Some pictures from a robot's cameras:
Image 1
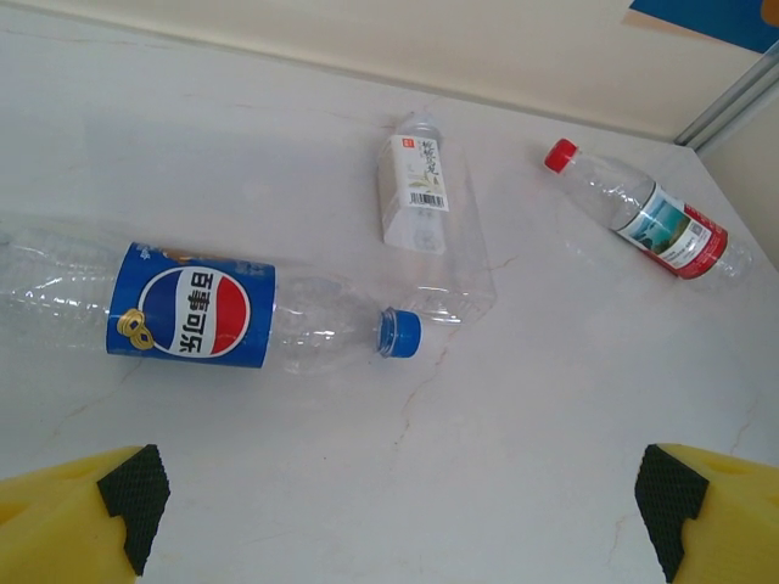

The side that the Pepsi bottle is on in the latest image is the left.
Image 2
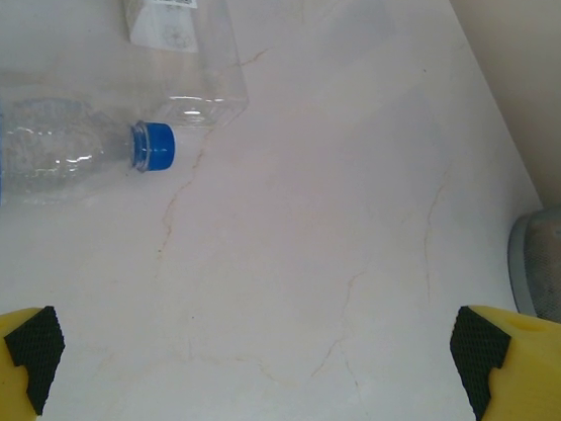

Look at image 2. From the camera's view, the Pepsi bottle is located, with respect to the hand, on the left.
